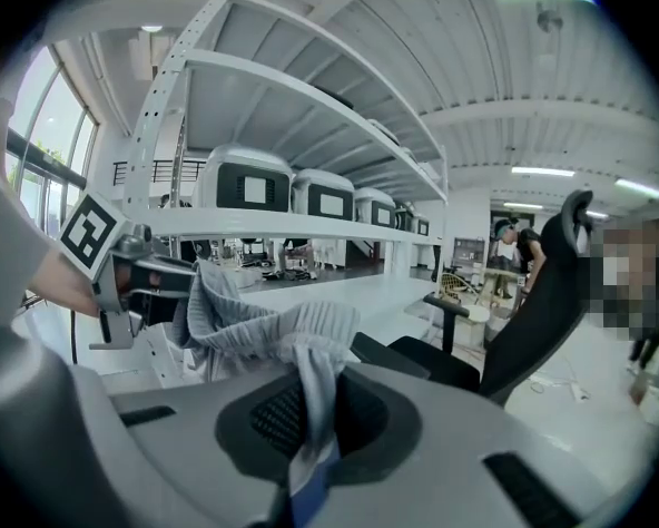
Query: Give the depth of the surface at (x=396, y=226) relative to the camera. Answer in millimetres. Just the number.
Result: 1095
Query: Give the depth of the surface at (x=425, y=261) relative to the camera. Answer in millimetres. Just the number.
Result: 4837
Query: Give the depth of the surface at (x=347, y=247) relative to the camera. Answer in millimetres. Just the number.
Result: 4240
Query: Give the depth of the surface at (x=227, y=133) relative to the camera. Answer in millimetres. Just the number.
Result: 564
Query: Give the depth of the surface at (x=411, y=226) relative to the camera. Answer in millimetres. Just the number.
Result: 1283
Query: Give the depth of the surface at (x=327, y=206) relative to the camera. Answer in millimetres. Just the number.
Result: 684
